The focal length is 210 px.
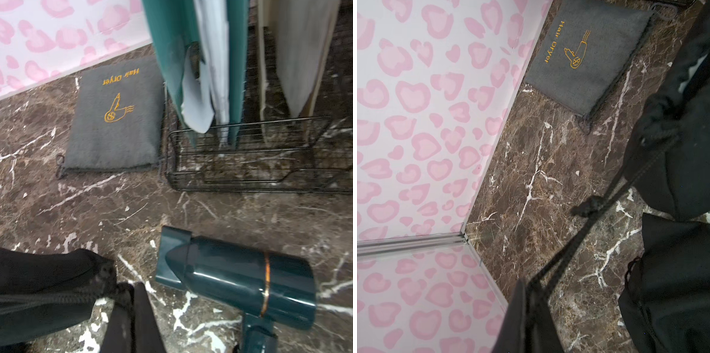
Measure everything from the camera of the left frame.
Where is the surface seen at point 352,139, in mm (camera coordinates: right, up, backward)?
(229, 47, -339)

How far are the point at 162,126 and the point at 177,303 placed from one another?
0.268 meters

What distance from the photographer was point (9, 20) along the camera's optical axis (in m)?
0.374

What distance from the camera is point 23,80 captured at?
0.491m

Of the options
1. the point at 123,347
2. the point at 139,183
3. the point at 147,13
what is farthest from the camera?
the point at 139,183

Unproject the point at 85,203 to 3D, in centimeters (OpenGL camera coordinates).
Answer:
(-16.5, -4.6, -35.0)

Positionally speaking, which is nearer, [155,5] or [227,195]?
[155,5]

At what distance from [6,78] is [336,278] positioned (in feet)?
2.493

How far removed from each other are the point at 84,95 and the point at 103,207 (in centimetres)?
24.6

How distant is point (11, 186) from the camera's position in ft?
1.251

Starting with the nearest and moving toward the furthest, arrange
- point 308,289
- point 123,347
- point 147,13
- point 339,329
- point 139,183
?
point 123,347, point 147,13, point 308,289, point 339,329, point 139,183

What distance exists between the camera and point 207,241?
26.3cm

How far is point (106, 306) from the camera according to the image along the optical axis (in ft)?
0.953

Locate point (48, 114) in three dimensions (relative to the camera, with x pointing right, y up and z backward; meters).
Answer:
(-0.308, 0.141, -0.440)

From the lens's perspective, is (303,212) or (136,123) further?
(136,123)

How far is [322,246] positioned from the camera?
29.8cm

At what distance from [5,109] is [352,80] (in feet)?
2.343

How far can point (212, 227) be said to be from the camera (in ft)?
1.037

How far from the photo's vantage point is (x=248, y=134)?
0.355 meters

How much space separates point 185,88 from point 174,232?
16.4 cm

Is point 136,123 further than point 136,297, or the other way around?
point 136,123

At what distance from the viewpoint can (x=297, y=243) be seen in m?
0.301

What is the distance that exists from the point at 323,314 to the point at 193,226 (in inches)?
6.39
